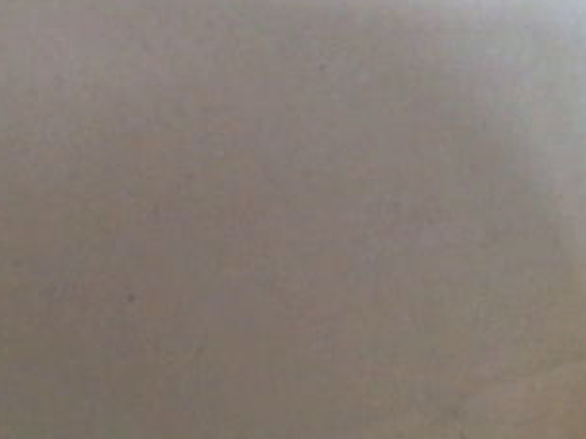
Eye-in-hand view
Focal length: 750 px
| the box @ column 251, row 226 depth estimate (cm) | 6.7 |
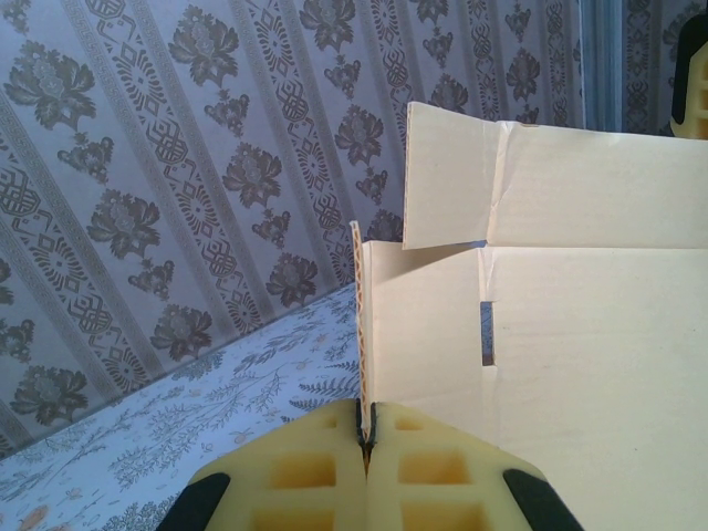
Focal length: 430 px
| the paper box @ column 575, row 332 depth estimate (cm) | 14.3 |
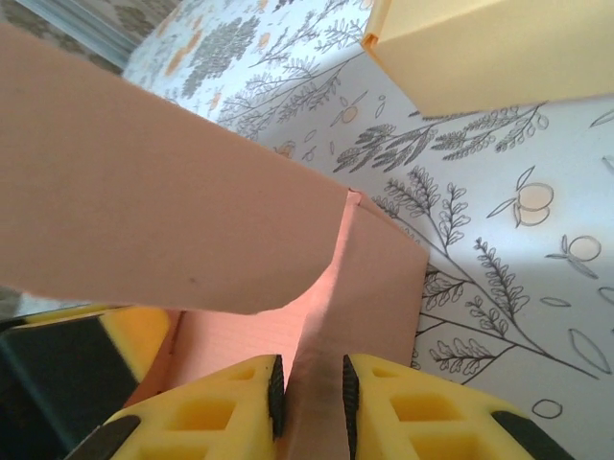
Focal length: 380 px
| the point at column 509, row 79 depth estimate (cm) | 11.4 |
